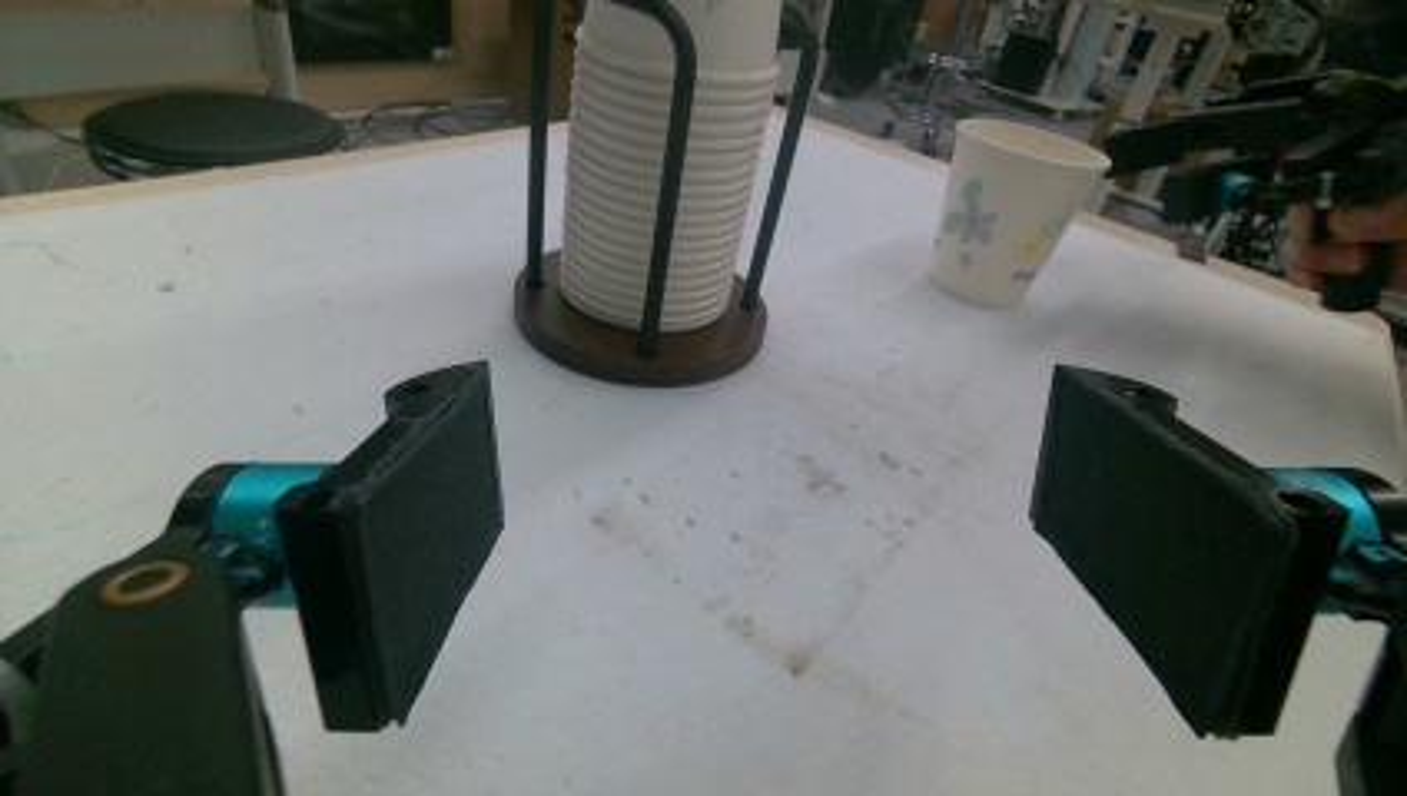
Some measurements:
To fit around the cup, the fingers should spread 59 mm.
A ruler laid along the cup would read about 97 mm.
